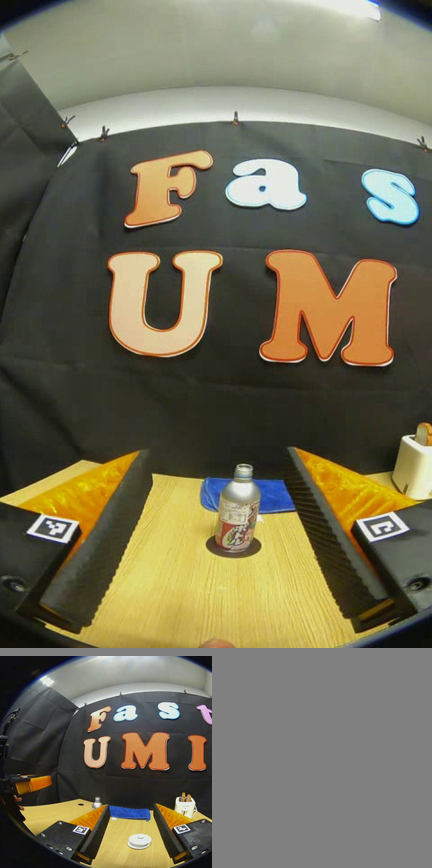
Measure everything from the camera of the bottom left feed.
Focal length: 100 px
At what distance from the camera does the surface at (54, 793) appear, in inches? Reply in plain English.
The range from the camera to the surface at (54, 793) is 33.7in.
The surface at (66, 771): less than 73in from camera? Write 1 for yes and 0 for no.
1
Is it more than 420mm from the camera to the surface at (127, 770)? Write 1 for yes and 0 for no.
1
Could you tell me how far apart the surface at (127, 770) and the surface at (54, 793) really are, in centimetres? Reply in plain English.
Between the surface at (127, 770) and the surface at (54, 793), the distance is 81.9cm.
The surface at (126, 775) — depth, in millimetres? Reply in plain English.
The surface at (126, 775) lies at roughly 682mm from the camera.
